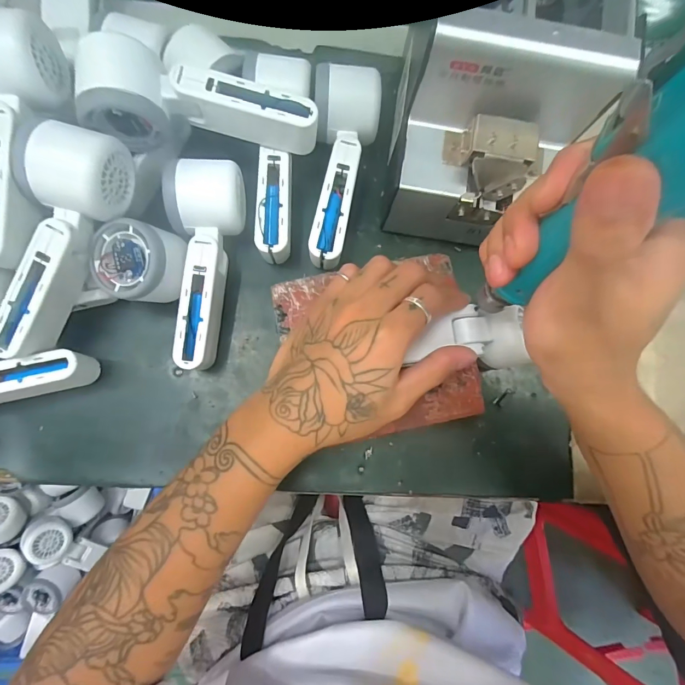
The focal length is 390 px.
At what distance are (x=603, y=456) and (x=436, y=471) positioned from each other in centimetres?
13.0

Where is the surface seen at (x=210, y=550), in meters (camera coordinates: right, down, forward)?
(-0.081, 0.127, 0.240)

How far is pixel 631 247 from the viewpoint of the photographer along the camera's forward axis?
142 mm

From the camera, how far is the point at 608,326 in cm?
17.3

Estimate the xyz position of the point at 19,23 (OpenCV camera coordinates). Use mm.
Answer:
(-205, -202, 248)

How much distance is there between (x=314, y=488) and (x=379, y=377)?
14.2 cm

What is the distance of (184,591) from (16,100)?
336 mm

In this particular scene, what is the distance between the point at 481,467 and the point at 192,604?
0.776 ft

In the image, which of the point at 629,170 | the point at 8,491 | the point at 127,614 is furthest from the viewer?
the point at 8,491

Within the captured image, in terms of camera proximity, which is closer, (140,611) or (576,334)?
(576,334)

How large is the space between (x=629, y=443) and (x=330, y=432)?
166mm

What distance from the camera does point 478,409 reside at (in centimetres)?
30.0

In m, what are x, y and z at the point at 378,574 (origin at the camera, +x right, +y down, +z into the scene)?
(0.037, 0.242, 0.409)

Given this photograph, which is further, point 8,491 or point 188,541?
point 8,491

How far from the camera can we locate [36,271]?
0.264 m

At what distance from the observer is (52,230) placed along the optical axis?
26.2cm

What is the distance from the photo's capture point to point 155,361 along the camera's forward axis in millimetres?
324

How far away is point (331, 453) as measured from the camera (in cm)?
32.3

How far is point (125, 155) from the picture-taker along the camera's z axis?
279mm

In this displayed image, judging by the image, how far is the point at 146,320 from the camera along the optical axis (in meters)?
0.319

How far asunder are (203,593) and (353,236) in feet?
0.968

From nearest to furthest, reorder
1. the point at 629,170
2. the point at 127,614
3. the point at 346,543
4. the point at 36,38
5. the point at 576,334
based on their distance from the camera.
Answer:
the point at 629,170 < the point at 576,334 < the point at 127,614 < the point at 36,38 < the point at 346,543

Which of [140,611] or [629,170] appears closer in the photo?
[629,170]
